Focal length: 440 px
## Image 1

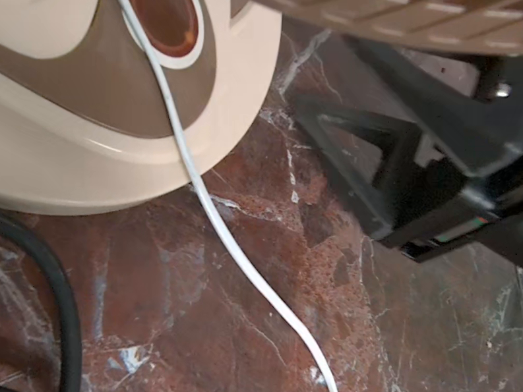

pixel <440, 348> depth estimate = 32.8 centimetres
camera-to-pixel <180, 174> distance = 17.6 centimetres
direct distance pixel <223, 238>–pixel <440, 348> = 20.4 centimetres
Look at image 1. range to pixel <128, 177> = 15.2 centimetres
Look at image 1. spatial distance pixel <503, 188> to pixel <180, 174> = 13.6 centimetres
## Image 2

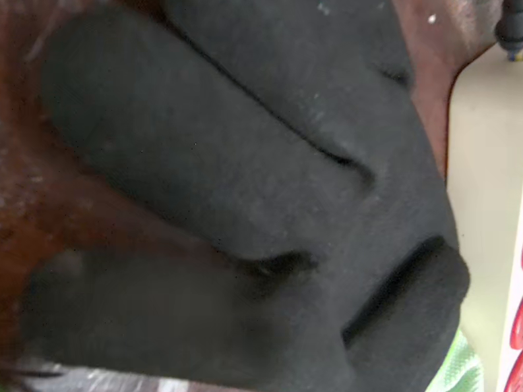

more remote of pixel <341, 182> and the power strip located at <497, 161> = The power strip located at <497, 161>
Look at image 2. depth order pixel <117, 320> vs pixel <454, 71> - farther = Pixel <454, 71>
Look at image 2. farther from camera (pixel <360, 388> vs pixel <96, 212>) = Pixel <360, 388>
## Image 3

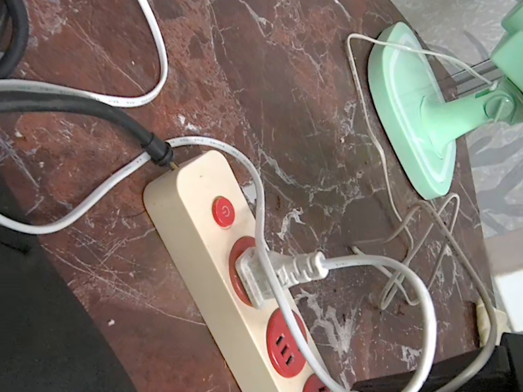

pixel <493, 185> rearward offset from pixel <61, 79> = 62.1 centimetres
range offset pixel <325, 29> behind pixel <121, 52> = 22.6 centimetres
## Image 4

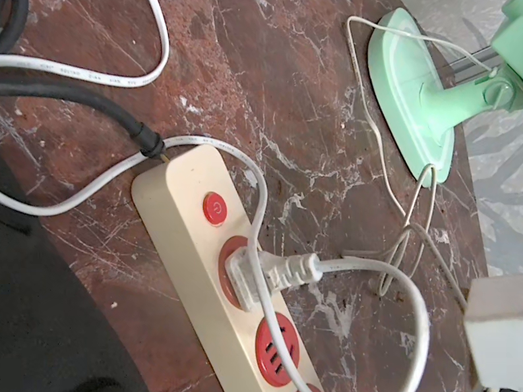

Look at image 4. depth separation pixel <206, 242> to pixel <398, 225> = 27.1 centimetres
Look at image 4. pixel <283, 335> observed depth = 24.6 centimetres
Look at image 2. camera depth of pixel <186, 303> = 8.0 centimetres
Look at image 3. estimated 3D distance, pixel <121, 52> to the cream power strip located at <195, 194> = 9.2 centimetres
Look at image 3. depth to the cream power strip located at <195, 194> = 22.7 centimetres
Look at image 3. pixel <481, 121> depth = 56.6 centimetres
